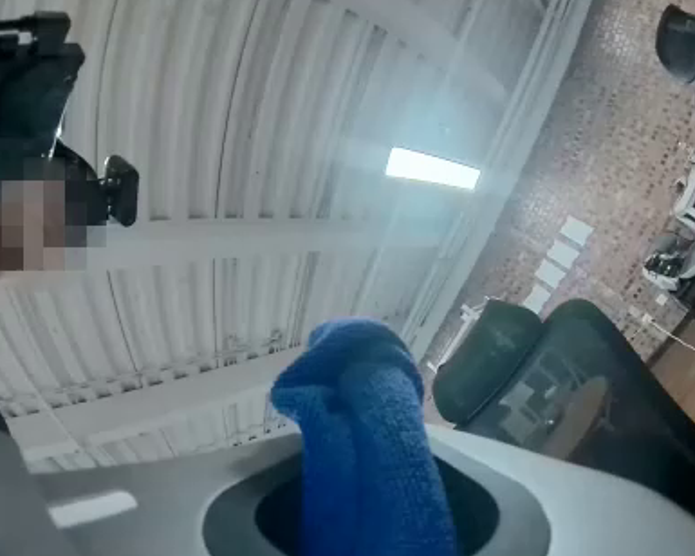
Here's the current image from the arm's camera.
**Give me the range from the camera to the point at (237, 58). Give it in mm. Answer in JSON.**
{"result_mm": 1270}

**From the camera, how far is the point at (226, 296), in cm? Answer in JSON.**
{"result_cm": 220.4}

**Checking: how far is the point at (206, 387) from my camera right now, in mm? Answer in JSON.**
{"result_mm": 2379}

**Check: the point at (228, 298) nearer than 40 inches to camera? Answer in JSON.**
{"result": false}

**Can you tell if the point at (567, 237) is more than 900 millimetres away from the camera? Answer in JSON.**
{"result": true}

